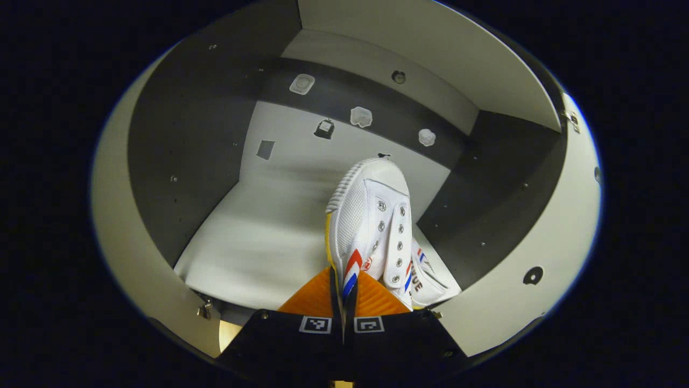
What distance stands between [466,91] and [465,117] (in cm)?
6.8

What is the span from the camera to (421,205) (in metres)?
0.370

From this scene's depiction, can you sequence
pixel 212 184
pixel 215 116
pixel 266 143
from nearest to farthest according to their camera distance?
pixel 215 116 < pixel 212 184 < pixel 266 143

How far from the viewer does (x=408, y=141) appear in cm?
28.0

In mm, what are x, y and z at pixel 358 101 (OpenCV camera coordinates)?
(22, -169, 231)

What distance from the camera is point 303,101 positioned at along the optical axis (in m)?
0.220

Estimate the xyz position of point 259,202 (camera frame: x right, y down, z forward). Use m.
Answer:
(-0.140, 0.012, 0.259)

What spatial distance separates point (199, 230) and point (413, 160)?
372mm

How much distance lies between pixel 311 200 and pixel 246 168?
140 mm

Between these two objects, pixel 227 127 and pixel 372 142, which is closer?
pixel 227 127

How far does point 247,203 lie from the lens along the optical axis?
24.4cm

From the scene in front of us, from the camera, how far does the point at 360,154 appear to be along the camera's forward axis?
0.940 feet

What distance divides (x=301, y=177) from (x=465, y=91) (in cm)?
39.0

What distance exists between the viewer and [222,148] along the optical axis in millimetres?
178

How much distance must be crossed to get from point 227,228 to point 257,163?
0.139 meters

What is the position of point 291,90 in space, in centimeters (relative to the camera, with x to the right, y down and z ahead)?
(-8.0, -18.3, 20.6)

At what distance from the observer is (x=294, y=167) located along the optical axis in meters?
0.285

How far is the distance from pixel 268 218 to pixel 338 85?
9.93 inches

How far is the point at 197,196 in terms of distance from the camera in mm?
147

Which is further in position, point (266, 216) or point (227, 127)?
point (266, 216)

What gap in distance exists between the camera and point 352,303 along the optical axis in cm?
8.2

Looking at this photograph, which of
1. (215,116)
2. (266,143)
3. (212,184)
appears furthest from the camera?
(266,143)
